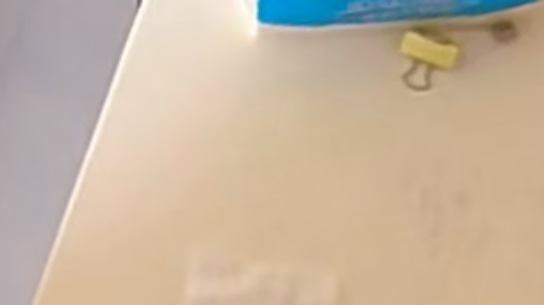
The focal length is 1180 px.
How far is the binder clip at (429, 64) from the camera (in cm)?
69.3
